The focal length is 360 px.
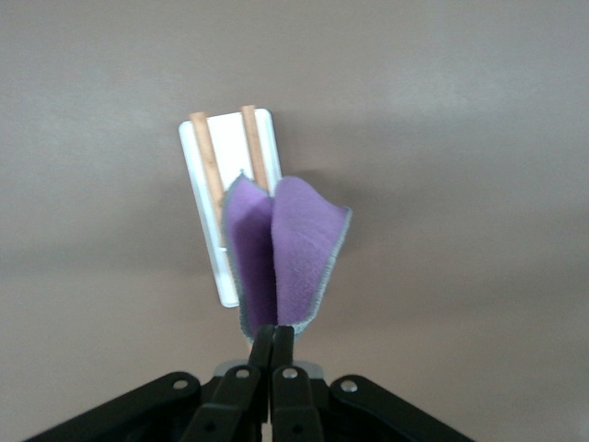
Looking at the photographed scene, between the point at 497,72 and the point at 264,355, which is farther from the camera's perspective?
the point at 497,72

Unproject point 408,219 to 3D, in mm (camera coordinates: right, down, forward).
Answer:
(153, -7, 492)

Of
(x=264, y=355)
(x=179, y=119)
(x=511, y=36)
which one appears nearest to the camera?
(x=264, y=355)

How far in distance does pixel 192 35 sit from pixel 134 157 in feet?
0.50

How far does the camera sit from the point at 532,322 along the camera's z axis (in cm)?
57.0

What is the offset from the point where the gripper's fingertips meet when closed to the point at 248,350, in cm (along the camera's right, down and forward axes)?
(-5.8, 11.6, 34.1)

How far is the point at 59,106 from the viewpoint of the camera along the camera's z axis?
1.286 feet

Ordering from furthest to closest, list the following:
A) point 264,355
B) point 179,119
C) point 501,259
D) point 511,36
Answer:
point 501,259 > point 511,36 > point 179,119 > point 264,355

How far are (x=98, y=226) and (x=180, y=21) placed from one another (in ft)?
0.84

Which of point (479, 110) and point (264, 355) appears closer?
point (264, 355)

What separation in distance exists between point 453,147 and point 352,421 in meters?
0.45

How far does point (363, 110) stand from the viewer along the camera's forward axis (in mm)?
445

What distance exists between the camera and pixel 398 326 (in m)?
0.53

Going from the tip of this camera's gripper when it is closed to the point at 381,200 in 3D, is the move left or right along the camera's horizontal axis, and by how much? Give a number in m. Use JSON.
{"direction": "right", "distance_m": 0.123}

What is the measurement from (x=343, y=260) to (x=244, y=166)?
185 millimetres

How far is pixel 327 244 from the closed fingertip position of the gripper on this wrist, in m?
0.07

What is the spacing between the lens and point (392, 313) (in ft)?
1.73

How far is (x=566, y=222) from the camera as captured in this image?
53.2 centimetres

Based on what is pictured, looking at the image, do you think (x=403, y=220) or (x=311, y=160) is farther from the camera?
(x=403, y=220)

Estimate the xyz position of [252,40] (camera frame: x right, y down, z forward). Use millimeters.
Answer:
(-51, -211, 405)

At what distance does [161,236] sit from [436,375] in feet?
1.54

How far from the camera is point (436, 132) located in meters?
0.47

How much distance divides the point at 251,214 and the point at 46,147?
32.8 centimetres

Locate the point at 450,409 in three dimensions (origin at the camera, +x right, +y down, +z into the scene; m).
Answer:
(0.256, 0.308, 0.591)

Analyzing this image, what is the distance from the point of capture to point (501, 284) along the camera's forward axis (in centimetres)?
54.2

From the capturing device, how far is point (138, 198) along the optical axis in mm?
430

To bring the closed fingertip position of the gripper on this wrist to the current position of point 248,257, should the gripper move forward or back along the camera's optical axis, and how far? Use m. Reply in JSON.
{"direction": "forward", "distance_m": 0.036}
